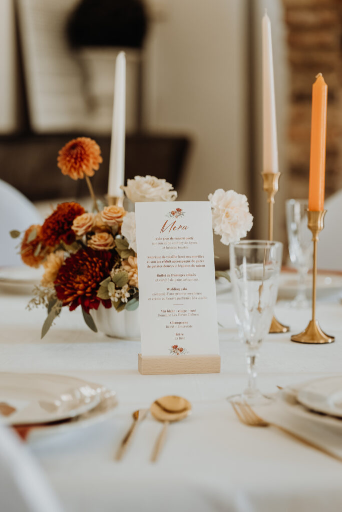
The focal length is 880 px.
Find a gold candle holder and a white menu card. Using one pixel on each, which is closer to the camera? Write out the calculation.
Gold candle holder: at (271, 194), depth ≈ 130.3 cm
White menu card: at (177, 278), depth ≈ 114.9 cm
Compare the depths: 114.9 < 130.3
Closer to the camera: white menu card
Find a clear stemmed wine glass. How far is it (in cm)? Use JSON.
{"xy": [254, 300], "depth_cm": 99.1}
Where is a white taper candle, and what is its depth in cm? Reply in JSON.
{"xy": [269, 102], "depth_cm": 128.1}
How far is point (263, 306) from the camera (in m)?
0.990
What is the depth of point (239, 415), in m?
0.943
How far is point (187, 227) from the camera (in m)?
1.163
